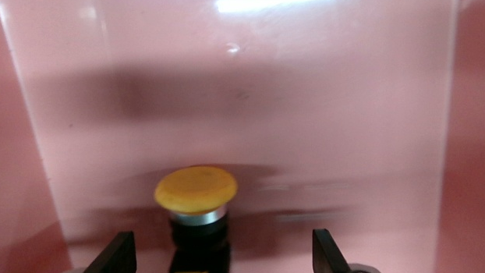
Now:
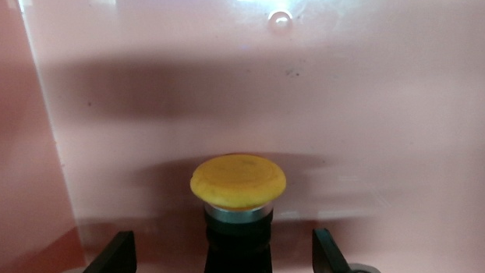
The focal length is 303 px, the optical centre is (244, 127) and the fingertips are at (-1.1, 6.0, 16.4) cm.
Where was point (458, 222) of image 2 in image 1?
[397, 219]
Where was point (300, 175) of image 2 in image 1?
[252, 182]
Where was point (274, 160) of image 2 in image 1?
[230, 170]
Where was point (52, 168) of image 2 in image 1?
[37, 176]
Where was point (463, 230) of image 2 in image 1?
[402, 226]
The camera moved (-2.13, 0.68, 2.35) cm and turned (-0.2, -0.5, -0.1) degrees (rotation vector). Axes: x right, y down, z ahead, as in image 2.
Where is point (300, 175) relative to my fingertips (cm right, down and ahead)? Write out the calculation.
Match in image 1: (252, 182)
Lens distortion: small
With the camera's turn undone = (252, 182) rotated by (0.2, 0.5, 0.1) degrees = (255, 181)
Shift in x = 255 - 300 = -45 px
Pixels from centre = 255 - 244 = 11 px
Depth = (focal length · move right - pixels from centre · move ahead) / shift = (303 · (-2.13) - 11 · 2.35) / (-45) = (-645.39 - 25.85) / (-45) = -671.24 / (-45) = 14.9 cm
Right of the camera = (x - centre x) · depth / focal length = (300 - 244) · 14.9 / 303 = 2.8 cm
Down from the camera = (y - centre y) · depth / focal length = (175 - 127) · 14.9 / 303 = 2.4 cm
Offset = (right, down, depth) - fingertips = (2.8, 2.4, 14.9) - (-1.1, 6.0, 16.4) = (3.9, -3.6, -1.5) cm
If I closed now, would that point be between the fingertips? no
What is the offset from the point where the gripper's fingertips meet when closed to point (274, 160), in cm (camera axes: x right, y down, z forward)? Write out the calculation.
Match in image 1: (230, 170)
Lens distortion: small
With the camera's turn undone = (230, 170) rotated by (0.2, 0.5, 0.1) degrees = (233, 169)
Shift in x = 233 - 274 = -41 px
Pixels from centre = 233 - 244 = -11 px
Depth = (focal length · move right - pixels from centre · move ahead) / shift = (303 · (-2.13) - (-11) · 2.35) / (-41) = (-645.39 - (-25.85)) / (-41) = -619.54 / (-41) = 15.1 cm
Right of the camera = (x - centre x) · depth / focal length = (274 - 244) · 15.1 / 303 = 1.5 cm
Down from the camera = (y - centre y) · depth / focal length = (160 - 127) · 15.1 / 303 = 1.6 cm
Offset = (right, down, depth) - fingertips = (1.5, 1.6, 15.1) - (-1.1, 6.0, 16.4) = (2.6, -4.4, -1.3) cm
If I closed now, would that point be between the fingertips? no
